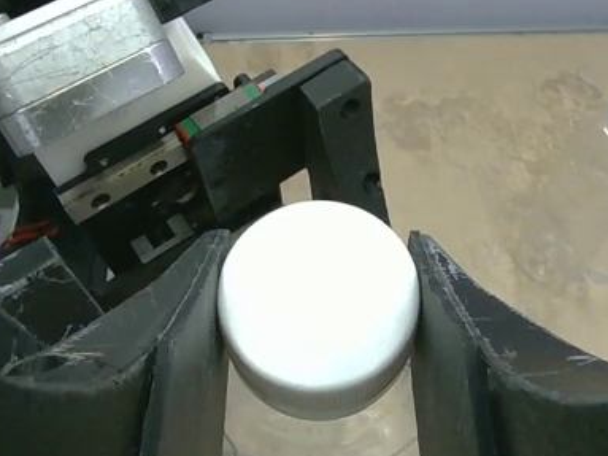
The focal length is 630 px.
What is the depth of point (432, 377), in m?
0.111
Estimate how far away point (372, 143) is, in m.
0.215
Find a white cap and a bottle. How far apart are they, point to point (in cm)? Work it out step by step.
White cap: at (318, 301), depth: about 11.9 cm
Bottle: at (607, 166), depth: about 44.6 cm
Difference across the image: about 20.4 cm
Depth difference = 44.6 - 11.9 = 32.7 cm
Distance = sqrt(difference across the image^2 + depth difference^2) = sqrt(20.4^2 + 32.7^2) = 38.5 cm
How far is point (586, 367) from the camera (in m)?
0.071
